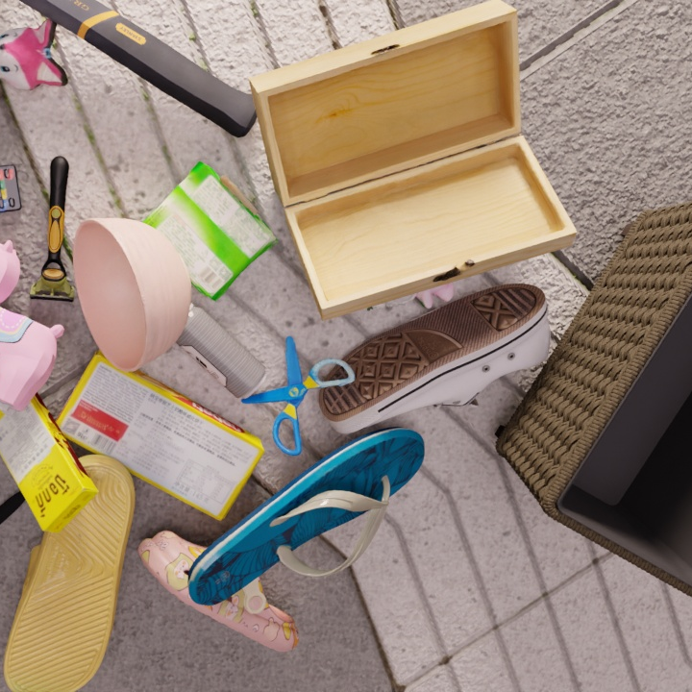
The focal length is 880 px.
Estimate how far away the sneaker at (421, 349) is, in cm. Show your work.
Opposite edges: (322, 413), (547, 313)
Actual size parallel to the image plane ≈ 25.4 cm
Apparent size = √((547 - 322)² + (413 - 313)²) = 246 px
Depth = focal length × actual size / apparent size = 880 × 25.4 / 246 = 90.9 cm
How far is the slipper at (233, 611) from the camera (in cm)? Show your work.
Opposite edges: (142, 540), (295, 646)
Actual size parallel to the image plane ≈ 19.4 cm
Apparent size = √((295 - 142)² + (646 - 540)²) = 186 px
Depth = focal length × actual size / apparent size = 880 × 19.4 / 186 = 91.8 cm
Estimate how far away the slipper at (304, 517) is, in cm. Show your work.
Opposite edges: (188, 585), (423, 440)
Actual size parallel to the image plane ≈ 27.1 cm
Apparent size = √((423 - 188)² + (585 - 440)²) = 276 px
Depth = focal length × actual size / apparent size = 880 × 27.1 / 276 = 86.4 cm
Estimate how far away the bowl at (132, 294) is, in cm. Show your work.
Opposite edges: (132, 219), (132, 371)
Actual size parallel to the image plane ≈ 14.5 cm
Apparent size = 371 - 219 = 152 px
Depth = focal length × actual size / apparent size = 880 × 14.5 / 152 = 83.9 cm
